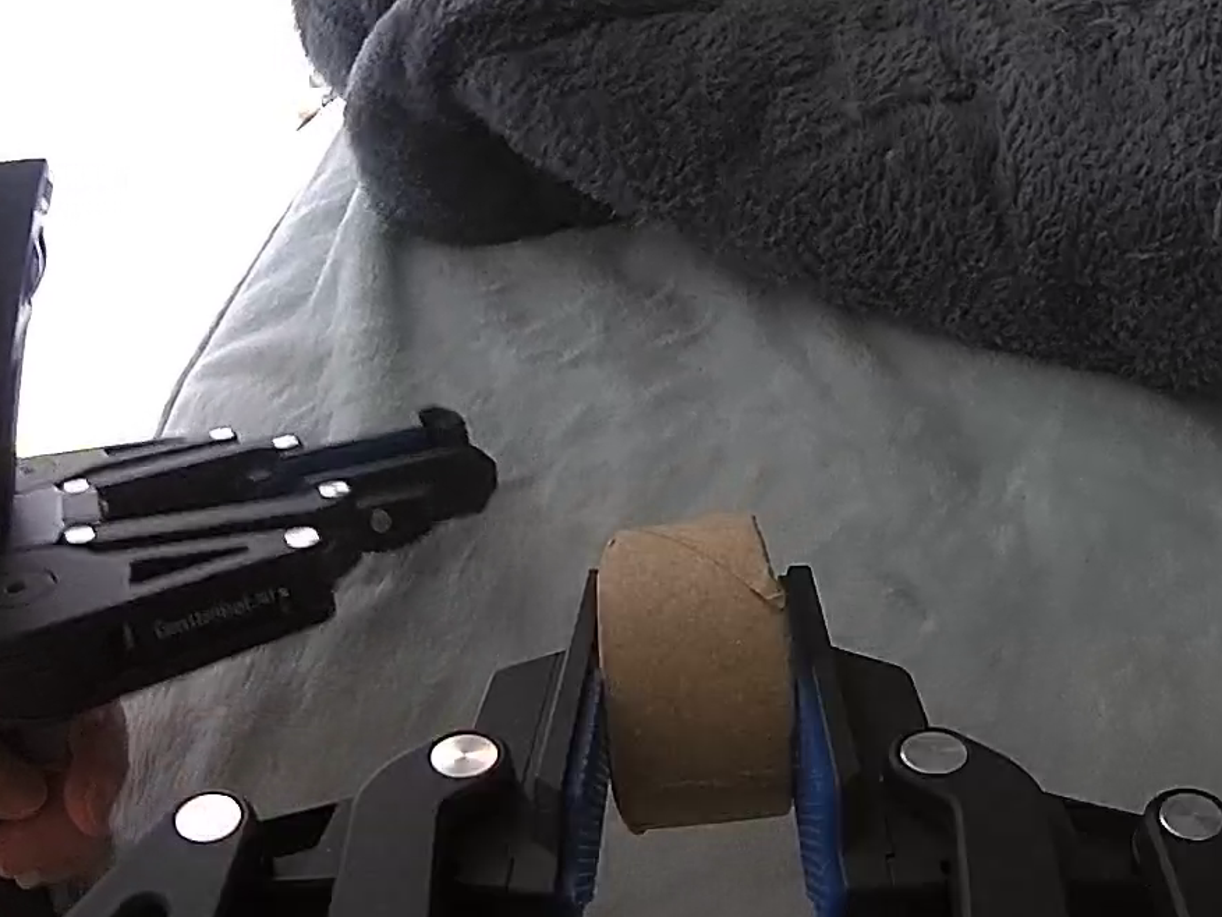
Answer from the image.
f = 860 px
Let me know the depth of the brown tape roll at [691, 669]. Answer in mm.
Answer: 97mm.
To pick up the brown tape roll at [691, 669], how wide is it across? Answer in mm.
Answer: 22mm.
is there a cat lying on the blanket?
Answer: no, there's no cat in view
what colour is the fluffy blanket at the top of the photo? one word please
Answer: grey
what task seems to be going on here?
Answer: a gripper is holding a brown roll above a bed or blanket, while a second gripper is held nearby.
